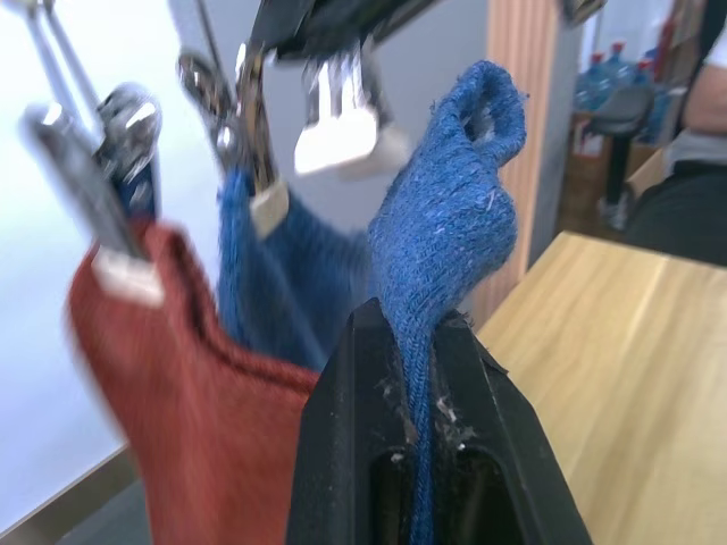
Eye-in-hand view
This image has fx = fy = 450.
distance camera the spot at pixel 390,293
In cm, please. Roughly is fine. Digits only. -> 8
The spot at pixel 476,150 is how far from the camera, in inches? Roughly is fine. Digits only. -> 4
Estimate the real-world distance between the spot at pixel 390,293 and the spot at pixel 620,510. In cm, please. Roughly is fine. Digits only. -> 25
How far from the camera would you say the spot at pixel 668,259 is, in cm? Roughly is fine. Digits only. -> 40
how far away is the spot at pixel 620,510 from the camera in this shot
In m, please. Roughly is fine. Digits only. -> 0.24
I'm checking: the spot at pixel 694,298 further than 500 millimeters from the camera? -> Nope.
